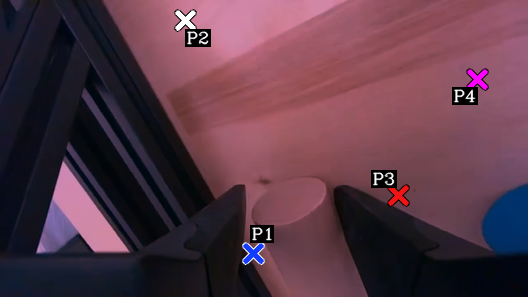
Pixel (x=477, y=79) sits 2.9 inches from the camera.
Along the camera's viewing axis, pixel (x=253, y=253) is 6.1 inches out.
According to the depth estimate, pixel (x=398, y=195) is 4.0 inches from the camera.
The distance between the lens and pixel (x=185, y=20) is 4.0 inches.
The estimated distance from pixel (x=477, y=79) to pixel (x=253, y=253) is 5.2 inches.
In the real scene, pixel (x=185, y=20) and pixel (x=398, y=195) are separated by 4.1 inches, point to point.
